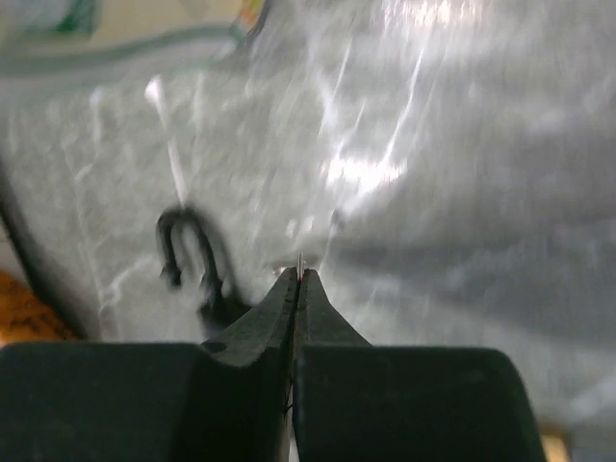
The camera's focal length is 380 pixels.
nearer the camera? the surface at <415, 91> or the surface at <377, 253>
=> the surface at <415, 91>
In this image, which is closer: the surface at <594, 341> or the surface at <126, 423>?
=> the surface at <126, 423>
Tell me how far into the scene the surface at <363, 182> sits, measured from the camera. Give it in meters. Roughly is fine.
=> approx. 0.14m
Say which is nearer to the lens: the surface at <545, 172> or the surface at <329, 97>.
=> the surface at <545, 172>
